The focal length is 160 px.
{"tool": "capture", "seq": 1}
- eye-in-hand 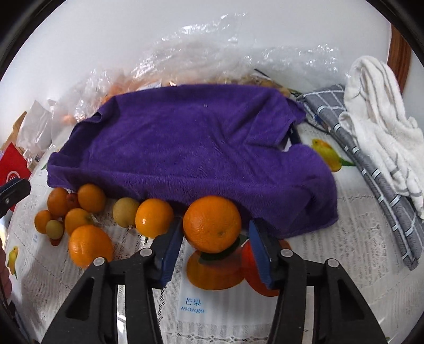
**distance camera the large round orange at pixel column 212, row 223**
0.098 meters.

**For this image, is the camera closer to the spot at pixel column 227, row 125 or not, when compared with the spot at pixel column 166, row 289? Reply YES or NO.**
NO.

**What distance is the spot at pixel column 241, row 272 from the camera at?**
0.108 meters.

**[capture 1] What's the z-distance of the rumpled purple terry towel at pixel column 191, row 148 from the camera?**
0.187 meters.

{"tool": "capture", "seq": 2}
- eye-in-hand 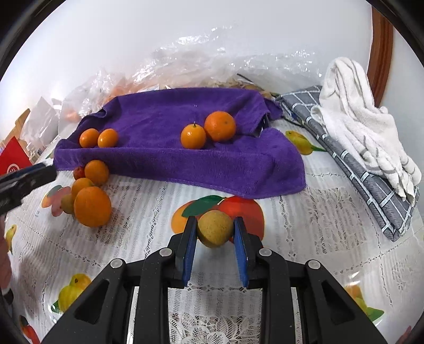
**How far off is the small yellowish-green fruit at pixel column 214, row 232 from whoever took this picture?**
0.100 meters.

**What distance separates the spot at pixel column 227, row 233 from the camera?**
0.102 meters.

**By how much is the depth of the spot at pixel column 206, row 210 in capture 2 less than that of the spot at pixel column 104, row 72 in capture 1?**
0.109 meters.

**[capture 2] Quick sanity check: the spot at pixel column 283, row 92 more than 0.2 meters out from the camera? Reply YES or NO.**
YES.

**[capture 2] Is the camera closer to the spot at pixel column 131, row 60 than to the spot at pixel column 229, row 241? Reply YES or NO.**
NO.

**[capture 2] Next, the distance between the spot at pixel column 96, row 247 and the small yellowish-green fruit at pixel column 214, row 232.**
0.124 meters.

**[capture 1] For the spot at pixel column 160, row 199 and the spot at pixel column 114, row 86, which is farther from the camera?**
The spot at pixel column 114, row 86.

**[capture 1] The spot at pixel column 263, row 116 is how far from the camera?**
0.210 meters.

